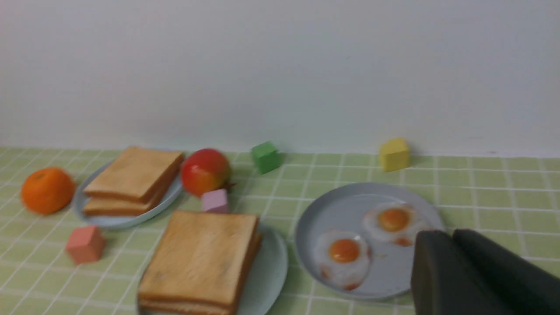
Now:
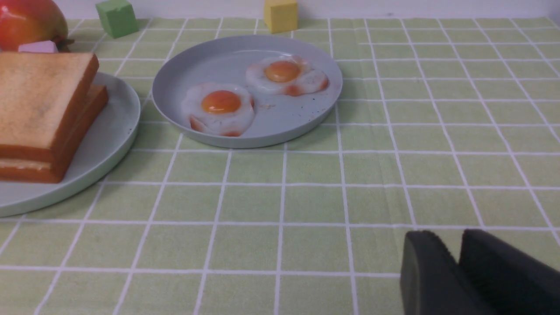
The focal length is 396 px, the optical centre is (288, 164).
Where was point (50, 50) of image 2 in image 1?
[224, 201]
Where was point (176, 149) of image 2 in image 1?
[311, 295]
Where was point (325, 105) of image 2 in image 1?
hidden
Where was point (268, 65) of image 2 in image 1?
[382, 213]
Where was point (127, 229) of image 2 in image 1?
out of view
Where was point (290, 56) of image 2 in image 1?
[400, 203]
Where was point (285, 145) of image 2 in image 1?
[395, 300]
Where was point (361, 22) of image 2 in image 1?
[465, 161]
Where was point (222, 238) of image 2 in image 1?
out of view
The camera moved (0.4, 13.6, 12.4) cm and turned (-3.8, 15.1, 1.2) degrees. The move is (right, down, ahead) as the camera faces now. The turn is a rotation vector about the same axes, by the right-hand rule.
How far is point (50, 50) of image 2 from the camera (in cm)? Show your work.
Same point in image 1: (224, 201)
Lens distortion: small
With the camera's turn undone = (224, 201) rotated by (3.8, -15.1, -1.2) degrees = (110, 179)
Disparity in y = 179 - 50 = 129 px
Pixels from centre = 179 - 164 = 15 px
Depth = (focal length × move down - pixels from centre × move ahead) / disparity = (396 × 13.6 - 15 × 12.4) / 129 = (5385.6 - 186) / 129 = 5199.6 / 129 = 40.3 cm
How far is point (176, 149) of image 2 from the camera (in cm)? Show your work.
Same point in image 1: (311, 295)
Lens distortion: small
With the camera's turn undone = (311, 295) rotated by (3.8, -15.1, -1.2) degrees = (208, 269)
Disparity in y = 269 - 149 = 120 px
Pixels from centre = 269 - 164 = 105 px
Depth = (focal length × move down - pixels from centre × move ahead) / disparity = (396 × 13.6 - 105 × 12.4) / 120 = (5385.6 - 1302) / 120 = 4083.6 / 120 = 34.0 cm
